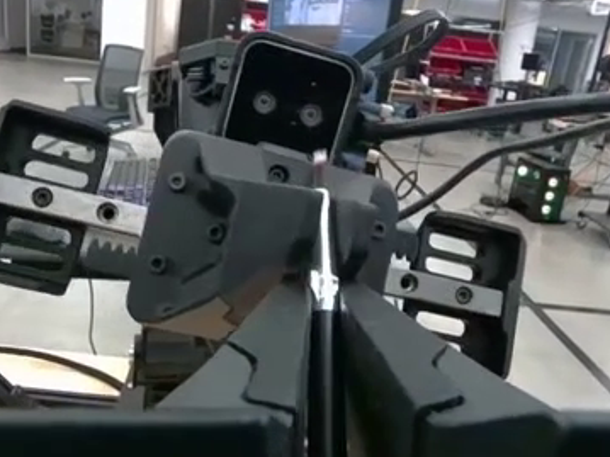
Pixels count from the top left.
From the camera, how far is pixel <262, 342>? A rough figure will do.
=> about 8cm
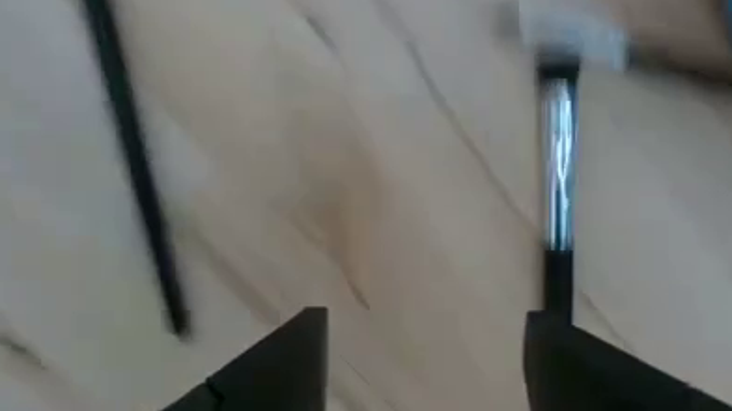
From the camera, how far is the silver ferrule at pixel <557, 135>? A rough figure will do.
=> about 17cm
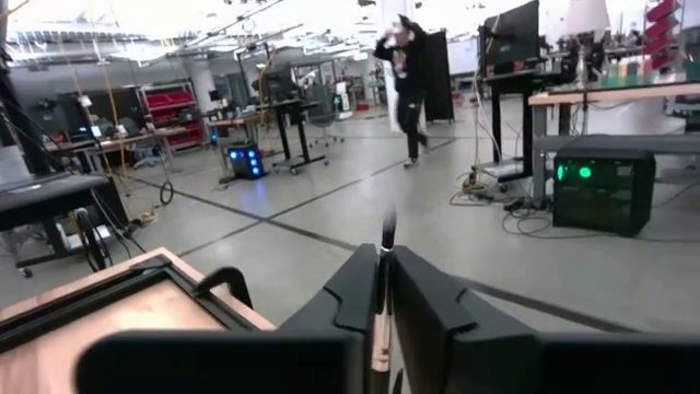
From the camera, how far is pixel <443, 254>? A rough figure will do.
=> about 236cm
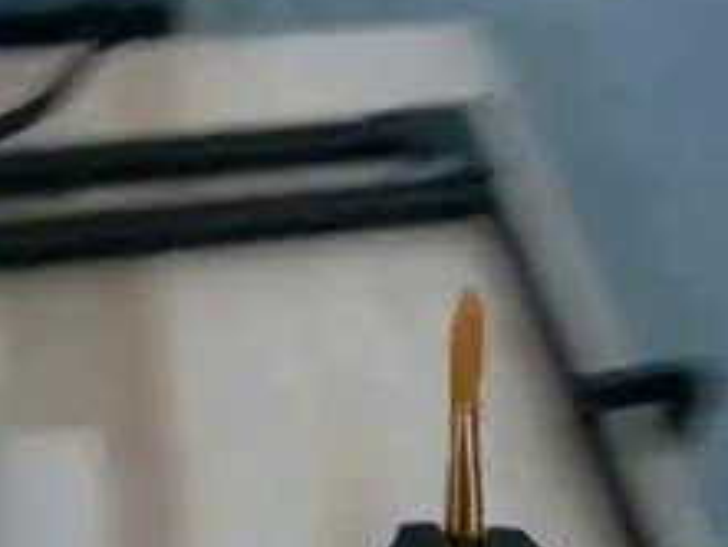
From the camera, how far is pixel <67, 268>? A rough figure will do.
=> about 57cm
